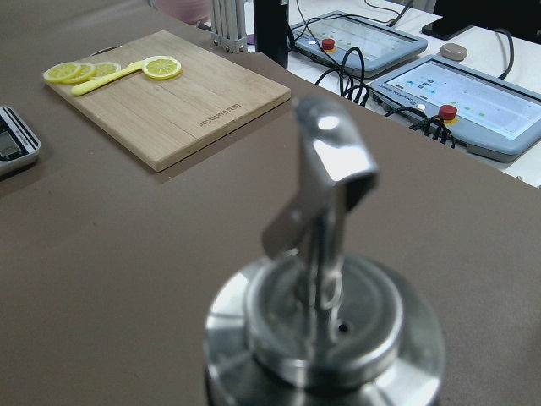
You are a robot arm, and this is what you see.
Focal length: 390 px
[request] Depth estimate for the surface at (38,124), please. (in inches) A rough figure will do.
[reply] approximately 22 in
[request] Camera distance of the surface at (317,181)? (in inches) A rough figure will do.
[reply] approximately 4 in
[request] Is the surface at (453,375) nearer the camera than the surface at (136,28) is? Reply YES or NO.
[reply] YES
